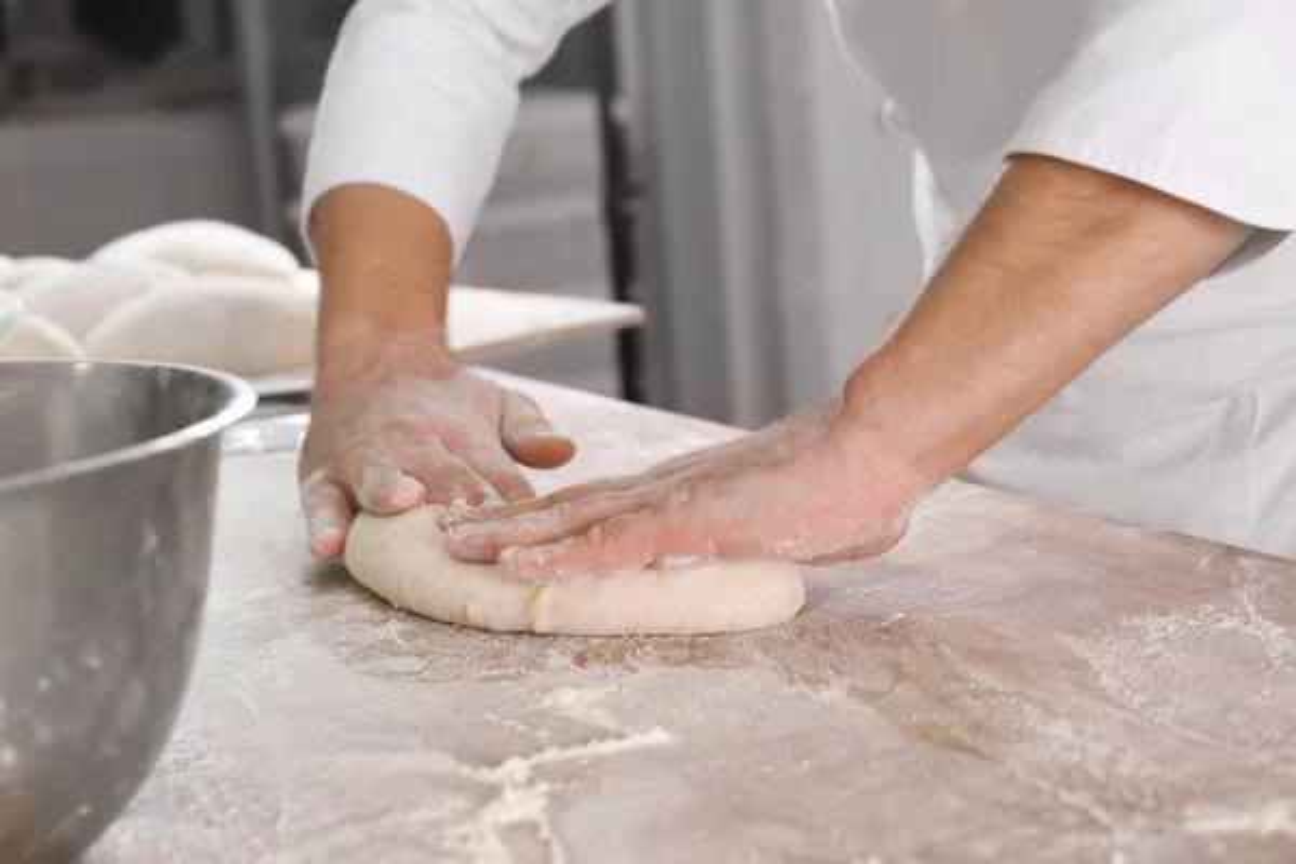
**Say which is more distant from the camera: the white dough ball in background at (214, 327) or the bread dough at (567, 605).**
the white dough ball in background

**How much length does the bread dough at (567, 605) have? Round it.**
~0.2 meters

